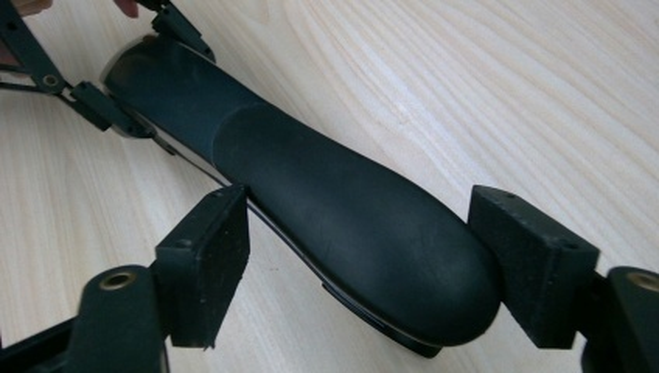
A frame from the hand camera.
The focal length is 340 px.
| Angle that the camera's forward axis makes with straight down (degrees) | 21° |
